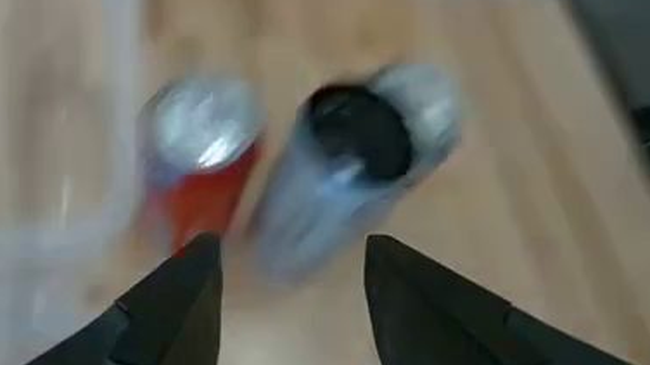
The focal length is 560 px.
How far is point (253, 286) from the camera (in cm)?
36.4
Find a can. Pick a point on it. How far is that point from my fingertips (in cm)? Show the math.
Where the fingertips would meet: pixel (297, 257), depth ~ 11.0 cm
Can: pixel (203, 113), depth ~ 27.5 cm
Forward = object depth - fingertip depth = 27.5 - 11.0 = 16.5 cm
Right of the fingertips ~ -3.1 cm
Down from the fingertips ~ -4.2 cm
Distance = sqrt(forward**2 + right**2 + down**2) = sqrt(16.5**2 + (-3.1)**2 + (-4.2)**2) = 17.3 cm
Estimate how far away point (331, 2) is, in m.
0.49
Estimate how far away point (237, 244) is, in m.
0.38
